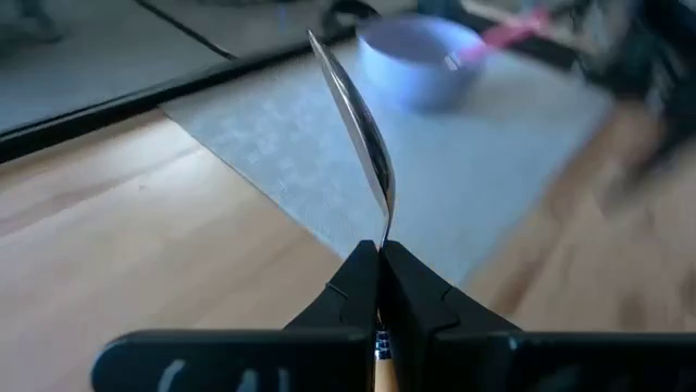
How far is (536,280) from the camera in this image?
275 mm

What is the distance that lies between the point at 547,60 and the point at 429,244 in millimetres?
470

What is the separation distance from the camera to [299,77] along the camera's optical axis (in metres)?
0.469

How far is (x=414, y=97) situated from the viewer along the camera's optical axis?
1.311 ft

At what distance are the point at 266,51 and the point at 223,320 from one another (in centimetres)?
38.9

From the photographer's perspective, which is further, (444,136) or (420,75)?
(444,136)

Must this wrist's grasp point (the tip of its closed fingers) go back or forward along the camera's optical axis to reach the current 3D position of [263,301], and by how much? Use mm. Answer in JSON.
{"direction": "forward", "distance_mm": 133}

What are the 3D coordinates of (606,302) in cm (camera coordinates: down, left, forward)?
(7.9, -19.6, 26.7)

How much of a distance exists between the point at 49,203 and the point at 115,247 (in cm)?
8.1

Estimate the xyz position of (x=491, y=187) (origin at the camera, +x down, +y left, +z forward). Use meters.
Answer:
(-0.011, -0.139, 0.348)

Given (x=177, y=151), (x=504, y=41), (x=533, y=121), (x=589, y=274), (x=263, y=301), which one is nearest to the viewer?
(x=263, y=301)

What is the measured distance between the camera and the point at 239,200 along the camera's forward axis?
1.002 feet

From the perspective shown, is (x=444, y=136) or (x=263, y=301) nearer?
(x=263, y=301)

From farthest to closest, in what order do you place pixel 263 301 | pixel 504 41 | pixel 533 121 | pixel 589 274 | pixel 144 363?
1. pixel 533 121
2. pixel 504 41
3. pixel 589 274
4. pixel 263 301
5. pixel 144 363

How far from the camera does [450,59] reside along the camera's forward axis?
1.520ft

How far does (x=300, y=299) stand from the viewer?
24.6 cm

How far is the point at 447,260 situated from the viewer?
28.1cm

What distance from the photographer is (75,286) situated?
23.7 centimetres

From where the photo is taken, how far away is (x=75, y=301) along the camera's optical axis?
23.0cm

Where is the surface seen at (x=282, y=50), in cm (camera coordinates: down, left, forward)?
(-21.2, 9.7, 50.1)

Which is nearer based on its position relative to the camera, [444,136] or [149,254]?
[149,254]

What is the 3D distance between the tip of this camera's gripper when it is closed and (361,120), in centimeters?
4.6

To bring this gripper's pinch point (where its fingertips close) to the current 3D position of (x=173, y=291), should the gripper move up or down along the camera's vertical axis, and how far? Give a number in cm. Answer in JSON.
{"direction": "down", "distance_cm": 4.4}

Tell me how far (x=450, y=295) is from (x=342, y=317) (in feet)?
0.077

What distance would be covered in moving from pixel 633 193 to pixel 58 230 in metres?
0.527

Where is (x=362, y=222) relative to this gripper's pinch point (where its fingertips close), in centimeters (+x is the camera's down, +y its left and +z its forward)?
(0.1, 0.0, 19.1)
